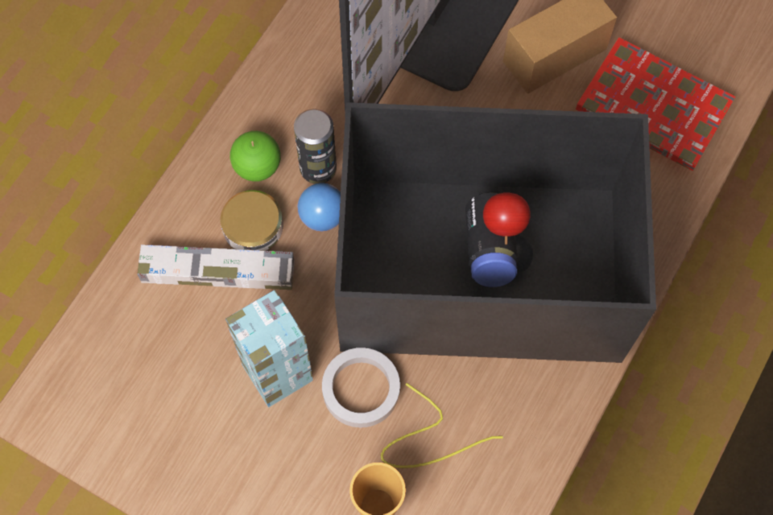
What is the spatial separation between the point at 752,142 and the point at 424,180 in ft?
4.043

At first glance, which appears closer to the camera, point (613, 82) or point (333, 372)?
point (333, 372)

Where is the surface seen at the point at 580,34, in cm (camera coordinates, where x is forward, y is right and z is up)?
(173.2, 27.5, 31.6)

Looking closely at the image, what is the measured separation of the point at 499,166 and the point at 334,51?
328 mm

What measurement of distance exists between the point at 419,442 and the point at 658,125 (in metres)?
0.575

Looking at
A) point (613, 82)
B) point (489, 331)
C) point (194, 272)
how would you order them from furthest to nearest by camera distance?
point (613, 82) > point (194, 272) > point (489, 331)

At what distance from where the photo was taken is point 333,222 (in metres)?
1.675

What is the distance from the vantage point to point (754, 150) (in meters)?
2.690

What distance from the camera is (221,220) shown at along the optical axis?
66.34 inches

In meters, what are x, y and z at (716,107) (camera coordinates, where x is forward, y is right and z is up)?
(1.772, 0.477, 0.217)

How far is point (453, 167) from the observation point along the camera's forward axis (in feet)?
5.544

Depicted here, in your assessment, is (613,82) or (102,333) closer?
(102,333)

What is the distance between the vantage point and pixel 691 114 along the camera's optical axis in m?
1.767

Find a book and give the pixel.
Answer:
(660, 96)

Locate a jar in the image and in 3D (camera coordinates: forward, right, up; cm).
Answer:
(488, 247), at (157.6, 13.1, 1.3)

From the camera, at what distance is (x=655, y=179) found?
68.85 inches

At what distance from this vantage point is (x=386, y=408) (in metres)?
1.599

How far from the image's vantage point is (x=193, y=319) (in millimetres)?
1667

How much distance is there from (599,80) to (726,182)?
3.209 feet
